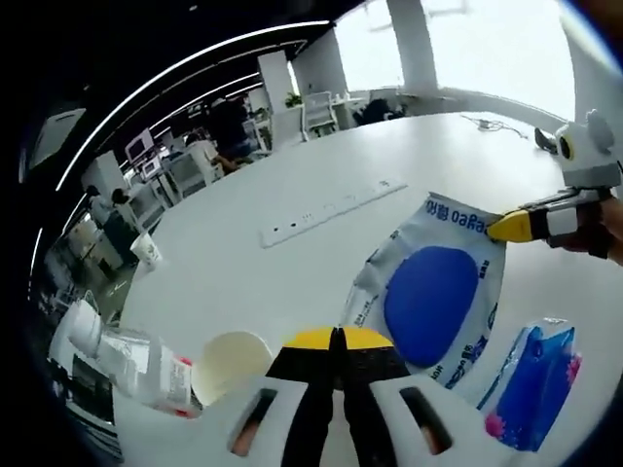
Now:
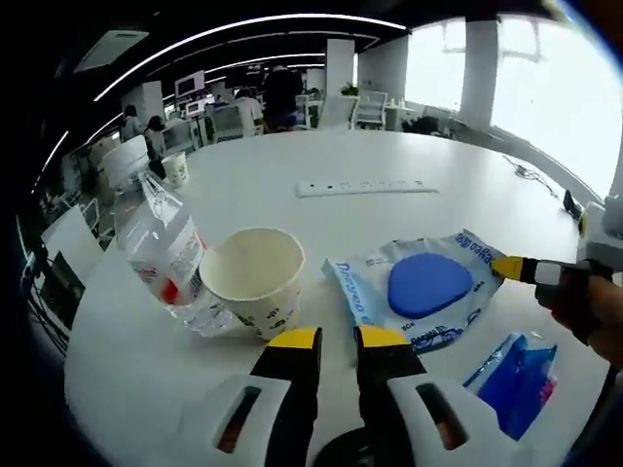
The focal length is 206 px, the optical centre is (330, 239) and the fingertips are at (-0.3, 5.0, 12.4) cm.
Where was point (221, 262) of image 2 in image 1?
[208, 372]
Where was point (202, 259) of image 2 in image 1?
[192, 376]
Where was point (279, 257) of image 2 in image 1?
[255, 352]
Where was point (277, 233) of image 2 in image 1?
[243, 333]
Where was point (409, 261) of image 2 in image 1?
[397, 279]
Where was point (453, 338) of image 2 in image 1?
[479, 353]
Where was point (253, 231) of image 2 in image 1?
[222, 337]
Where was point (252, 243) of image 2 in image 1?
[227, 346]
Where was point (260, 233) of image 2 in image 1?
[228, 339]
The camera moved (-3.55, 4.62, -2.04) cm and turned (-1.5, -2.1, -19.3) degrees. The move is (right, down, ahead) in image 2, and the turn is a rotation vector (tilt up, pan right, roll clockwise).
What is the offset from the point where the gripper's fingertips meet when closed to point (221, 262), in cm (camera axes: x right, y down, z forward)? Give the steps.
In image 1: (208, 372)
Lens distortion: too large to triangulate
Depth: about 14.4 cm
Right of the camera: about -8.5 cm
Down from the camera: about 1.8 cm
From the fingertips = (right, down, depth) - fingertips = (-8.5, 1.8, 14.4) - (-0.3, 5.0, 12.4) = (-8.2, -3.2, 2.0) cm
Between the fingers? no
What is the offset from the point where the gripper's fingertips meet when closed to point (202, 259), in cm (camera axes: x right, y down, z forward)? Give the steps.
In image 1: (192, 376)
Lens distortion: too large to triangulate
Depth: about 13.0 cm
Right of the camera: about -9.3 cm
Down from the camera: about 1.5 cm
From the fingertips = (right, down, depth) - fingertips = (-9.3, 1.5, 13.0) - (-0.3, 5.0, 12.4) = (-9.0, -3.5, 0.6) cm
Between the fingers? no
